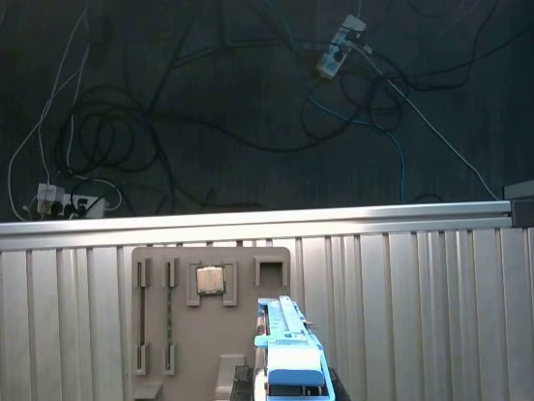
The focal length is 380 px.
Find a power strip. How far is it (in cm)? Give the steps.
Pixel: (330, 63)
Edges: (321, 77), (358, 18)
Size in the image = √((358 − 321)² + (77 − 18)²) = 70 px
True size ≈ 25.1 cm
Depth = focal length × true size ÷ size in the image = 380 × 25.1 ÷ 70 = 136.3 cm
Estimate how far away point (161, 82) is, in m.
1.343
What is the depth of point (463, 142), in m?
1.360
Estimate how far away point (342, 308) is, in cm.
51.5
